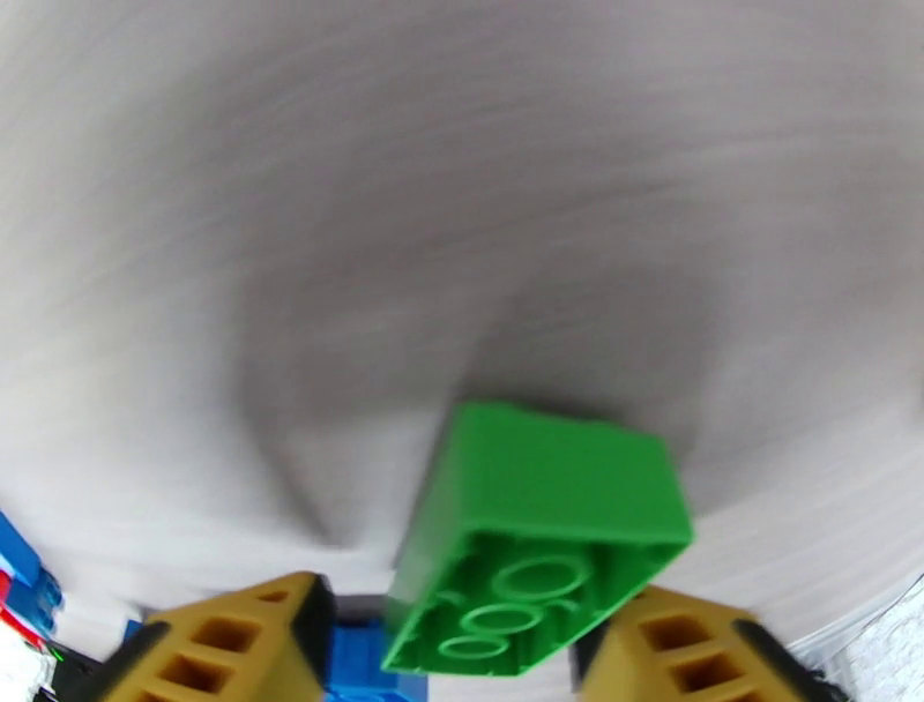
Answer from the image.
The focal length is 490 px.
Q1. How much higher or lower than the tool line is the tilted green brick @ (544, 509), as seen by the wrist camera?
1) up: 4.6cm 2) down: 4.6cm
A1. 1) up: 4.6cm

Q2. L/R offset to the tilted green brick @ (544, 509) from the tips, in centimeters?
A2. right: 0.7cm

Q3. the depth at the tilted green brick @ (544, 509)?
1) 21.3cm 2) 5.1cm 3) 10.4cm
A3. 2) 5.1cm

